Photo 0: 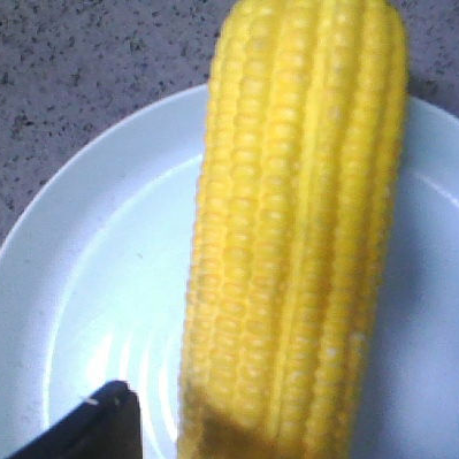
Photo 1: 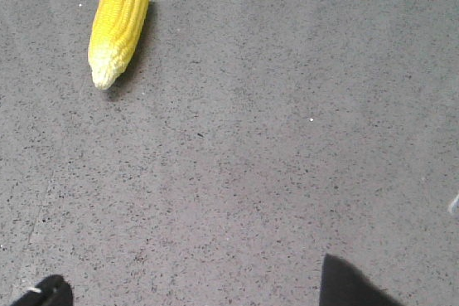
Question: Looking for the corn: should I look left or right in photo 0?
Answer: Right

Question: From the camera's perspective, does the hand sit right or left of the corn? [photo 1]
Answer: Right

